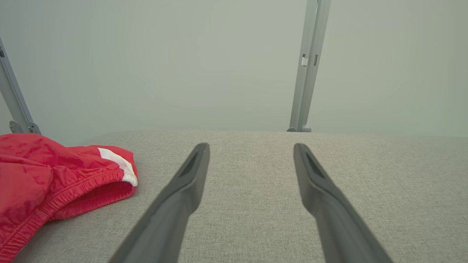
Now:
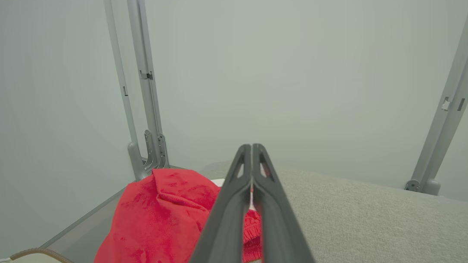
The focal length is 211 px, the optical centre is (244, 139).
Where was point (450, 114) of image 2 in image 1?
[308, 69]
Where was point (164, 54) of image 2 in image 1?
[15, 24]
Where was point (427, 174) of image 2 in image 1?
[300, 122]
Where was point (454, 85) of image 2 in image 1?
[307, 43]
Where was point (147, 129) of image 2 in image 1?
[11, 120]
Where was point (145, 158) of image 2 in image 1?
hidden
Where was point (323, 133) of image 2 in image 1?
[212, 97]
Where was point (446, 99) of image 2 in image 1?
[303, 56]
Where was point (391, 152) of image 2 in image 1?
[271, 107]
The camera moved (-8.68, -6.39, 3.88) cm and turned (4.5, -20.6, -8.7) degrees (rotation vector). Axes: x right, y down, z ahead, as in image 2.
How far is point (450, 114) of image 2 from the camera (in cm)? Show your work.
In image 1: (308, 69)
Lens distortion: too large to triangulate
Depth by eye ≈ 56.4 cm
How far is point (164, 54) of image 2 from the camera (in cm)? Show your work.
In image 1: (15, 24)
Lens distortion: too large to triangulate
Depth by eye ≈ 79.2 cm
